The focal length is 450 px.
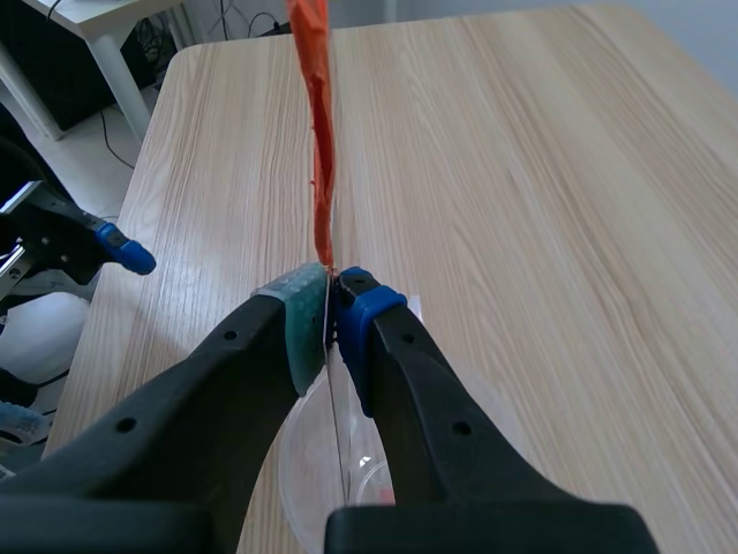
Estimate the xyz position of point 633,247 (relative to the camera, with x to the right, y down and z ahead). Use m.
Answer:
(0.200, -0.021, 0.348)

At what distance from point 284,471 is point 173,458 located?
0.215 meters

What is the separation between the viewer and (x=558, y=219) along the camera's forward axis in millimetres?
371

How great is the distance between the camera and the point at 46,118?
1.695 metres

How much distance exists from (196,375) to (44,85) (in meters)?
2.099

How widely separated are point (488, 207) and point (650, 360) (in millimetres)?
170

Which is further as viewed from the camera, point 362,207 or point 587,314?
point 362,207

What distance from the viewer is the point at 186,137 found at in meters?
0.477

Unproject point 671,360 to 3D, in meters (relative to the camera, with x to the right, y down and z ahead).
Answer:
(0.190, 0.055, 0.287)

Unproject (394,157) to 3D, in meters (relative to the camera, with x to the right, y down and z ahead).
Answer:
(0.018, -0.112, 0.434)

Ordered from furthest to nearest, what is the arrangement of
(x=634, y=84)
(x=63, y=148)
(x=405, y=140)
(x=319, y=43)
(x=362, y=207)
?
(x=63, y=148) → (x=634, y=84) → (x=405, y=140) → (x=362, y=207) → (x=319, y=43)

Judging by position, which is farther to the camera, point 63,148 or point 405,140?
point 63,148

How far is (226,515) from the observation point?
0.080 metres

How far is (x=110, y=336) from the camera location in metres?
0.326

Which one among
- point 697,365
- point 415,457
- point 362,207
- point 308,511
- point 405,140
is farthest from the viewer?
point 405,140

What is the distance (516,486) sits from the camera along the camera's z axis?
56 millimetres

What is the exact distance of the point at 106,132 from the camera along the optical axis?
1782 mm

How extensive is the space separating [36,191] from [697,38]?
759 mm

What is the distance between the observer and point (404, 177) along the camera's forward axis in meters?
0.416

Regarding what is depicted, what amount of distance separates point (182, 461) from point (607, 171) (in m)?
0.431

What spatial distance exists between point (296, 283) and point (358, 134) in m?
0.379

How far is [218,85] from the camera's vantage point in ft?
1.767
